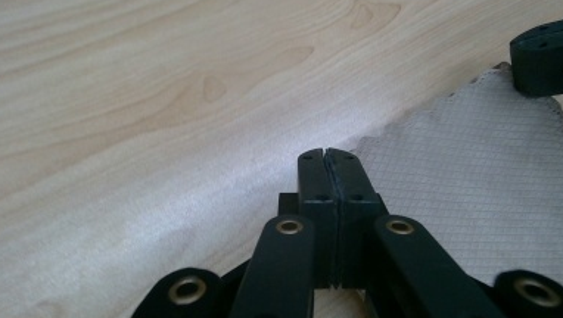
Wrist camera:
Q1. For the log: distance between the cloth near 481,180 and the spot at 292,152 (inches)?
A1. About 3 inches

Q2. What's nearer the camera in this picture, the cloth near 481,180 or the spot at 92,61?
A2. The cloth near 481,180

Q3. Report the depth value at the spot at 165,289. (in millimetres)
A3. About 59 millimetres

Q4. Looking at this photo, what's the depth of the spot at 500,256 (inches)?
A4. About 5 inches

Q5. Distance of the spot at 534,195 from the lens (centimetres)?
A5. About 13 centimetres

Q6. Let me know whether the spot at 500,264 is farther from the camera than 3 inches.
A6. Yes

